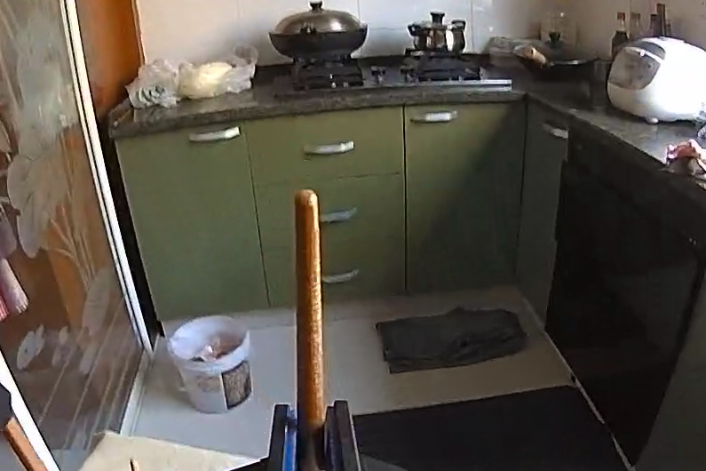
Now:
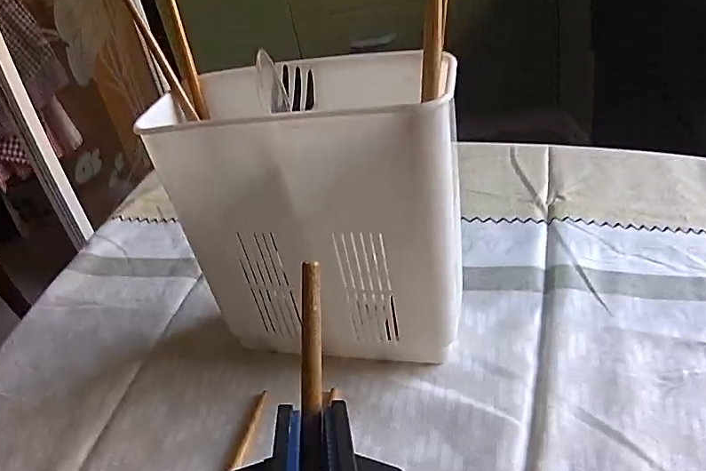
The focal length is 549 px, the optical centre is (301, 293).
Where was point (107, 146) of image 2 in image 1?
[53, 318]
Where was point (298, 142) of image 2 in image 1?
out of view
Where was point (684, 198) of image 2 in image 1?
out of view
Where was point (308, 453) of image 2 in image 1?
on the gripper
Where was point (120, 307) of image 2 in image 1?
out of view
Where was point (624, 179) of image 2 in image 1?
out of view
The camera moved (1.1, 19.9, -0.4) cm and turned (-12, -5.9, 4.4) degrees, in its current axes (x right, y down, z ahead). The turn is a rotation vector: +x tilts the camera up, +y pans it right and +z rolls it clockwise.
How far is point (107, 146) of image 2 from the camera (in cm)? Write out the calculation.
Same point in image 1: (53, 318)
Lens distortion: too large to triangulate
Depth by eye ≈ 119.4 cm
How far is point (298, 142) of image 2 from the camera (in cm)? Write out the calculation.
Same point in image 1: out of view, so can't triangulate
Depth by eye ≈ 21.8 cm
